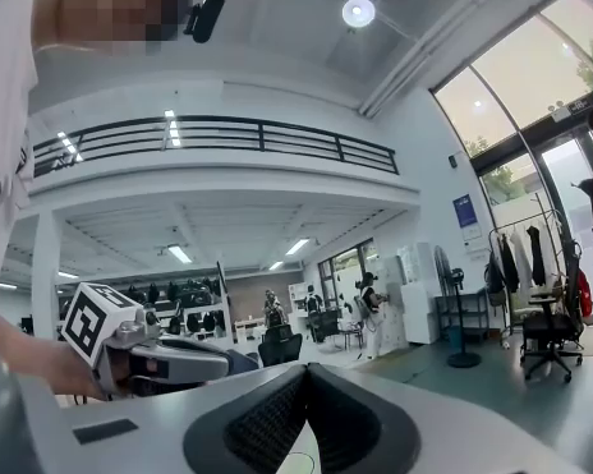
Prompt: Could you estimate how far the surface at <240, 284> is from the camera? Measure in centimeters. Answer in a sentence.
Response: The depth of the surface at <240, 284> is 467.2 cm.

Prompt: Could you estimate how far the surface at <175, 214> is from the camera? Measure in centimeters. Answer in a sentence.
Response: The depth of the surface at <175, 214> is 251.1 cm.

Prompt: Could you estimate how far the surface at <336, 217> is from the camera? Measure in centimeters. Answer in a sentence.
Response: The depth of the surface at <336, 217> is 409.1 cm.

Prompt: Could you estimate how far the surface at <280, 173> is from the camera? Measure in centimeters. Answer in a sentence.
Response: The depth of the surface at <280, 173> is 235.9 cm.

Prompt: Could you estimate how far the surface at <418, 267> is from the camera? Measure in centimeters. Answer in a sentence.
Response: The depth of the surface at <418, 267> is 289.9 cm.

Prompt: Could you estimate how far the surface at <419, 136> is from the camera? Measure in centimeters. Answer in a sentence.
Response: The depth of the surface at <419, 136> is 316.1 cm.

